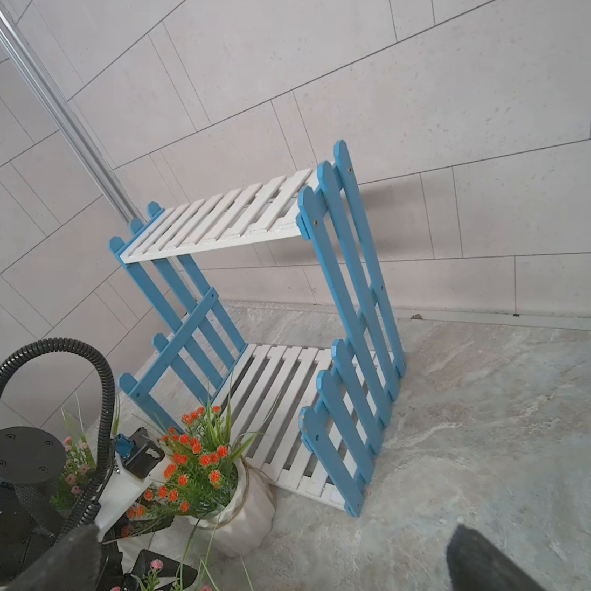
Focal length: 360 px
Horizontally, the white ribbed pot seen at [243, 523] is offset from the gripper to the left.
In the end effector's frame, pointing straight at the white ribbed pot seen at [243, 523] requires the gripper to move down.
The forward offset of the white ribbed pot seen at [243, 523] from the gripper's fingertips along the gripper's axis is 8 inches.
